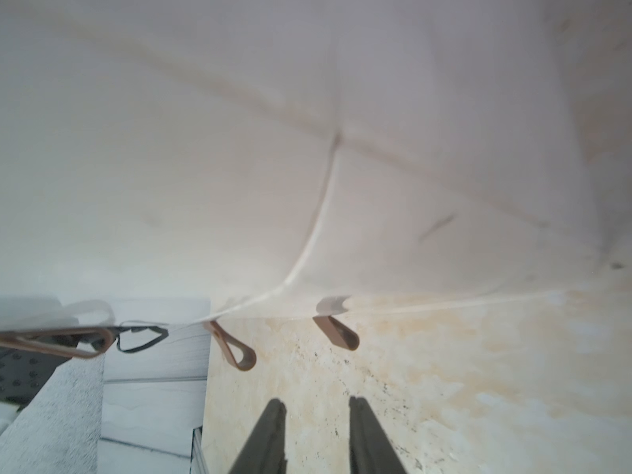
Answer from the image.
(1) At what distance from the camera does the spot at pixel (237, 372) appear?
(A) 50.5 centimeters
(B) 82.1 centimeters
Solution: (A) 50.5 centimeters
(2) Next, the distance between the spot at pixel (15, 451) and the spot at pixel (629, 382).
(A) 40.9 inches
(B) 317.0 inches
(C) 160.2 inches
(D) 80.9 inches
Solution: (A) 40.9 inches
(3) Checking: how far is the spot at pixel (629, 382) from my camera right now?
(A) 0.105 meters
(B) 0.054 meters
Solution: (A) 0.105 meters
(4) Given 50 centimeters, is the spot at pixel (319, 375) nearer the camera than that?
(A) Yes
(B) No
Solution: (A) Yes
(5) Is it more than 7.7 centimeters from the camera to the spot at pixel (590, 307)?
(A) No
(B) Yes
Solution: (B) Yes
